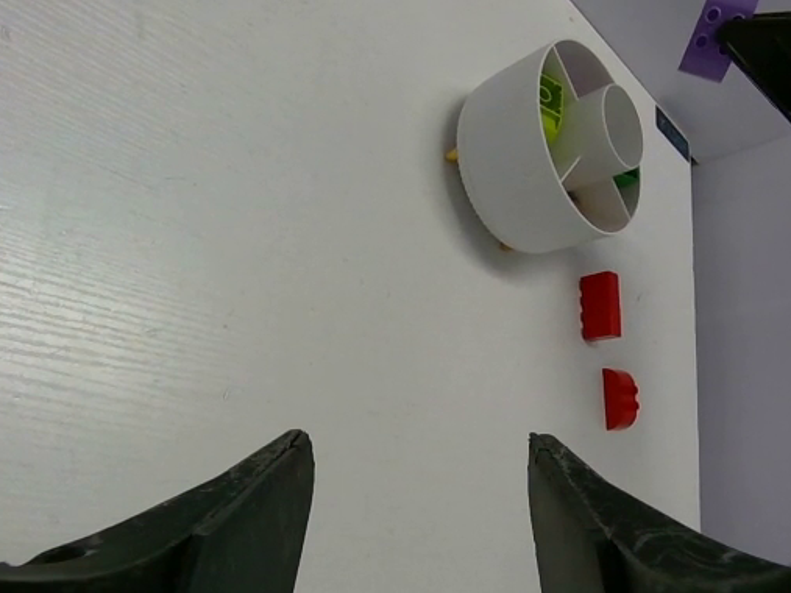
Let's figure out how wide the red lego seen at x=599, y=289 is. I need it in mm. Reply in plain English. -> The real width of the red lego seen at x=599, y=289 is roughly 37 mm.
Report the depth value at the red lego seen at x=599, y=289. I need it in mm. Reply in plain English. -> Measured from the camera, the red lego seen at x=599, y=289 is 596 mm away.
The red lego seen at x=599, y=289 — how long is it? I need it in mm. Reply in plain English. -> Measured along its longest side, the red lego seen at x=599, y=289 is about 65 mm.
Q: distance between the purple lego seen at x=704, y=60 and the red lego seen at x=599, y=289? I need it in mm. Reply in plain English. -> The Euclidean distance from the purple lego seen at x=704, y=60 to the red lego seen at x=599, y=289 measures 226 mm.
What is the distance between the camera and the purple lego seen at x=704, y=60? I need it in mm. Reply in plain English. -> Along the camera's viewing axis, the purple lego seen at x=704, y=60 is 414 mm out.
